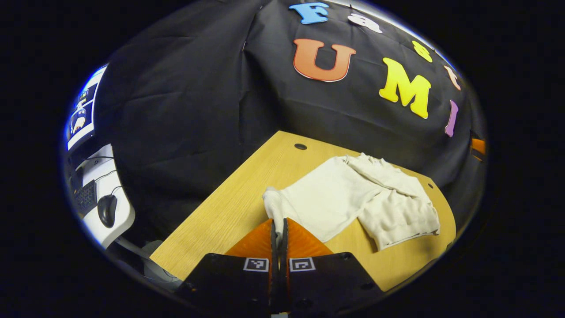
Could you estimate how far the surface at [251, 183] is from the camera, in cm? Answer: The z-distance from the camera to the surface at [251, 183] is 31.6 cm.
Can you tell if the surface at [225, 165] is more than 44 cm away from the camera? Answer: Yep
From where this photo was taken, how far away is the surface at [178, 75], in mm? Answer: Relative to the camera, the surface at [178, 75] sits at a depth of 365 mm.
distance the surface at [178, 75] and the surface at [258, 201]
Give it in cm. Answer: The 3D distance between the surface at [178, 75] and the surface at [258, 201] comes to 64.7 cm.
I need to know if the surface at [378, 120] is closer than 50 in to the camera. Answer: Yep
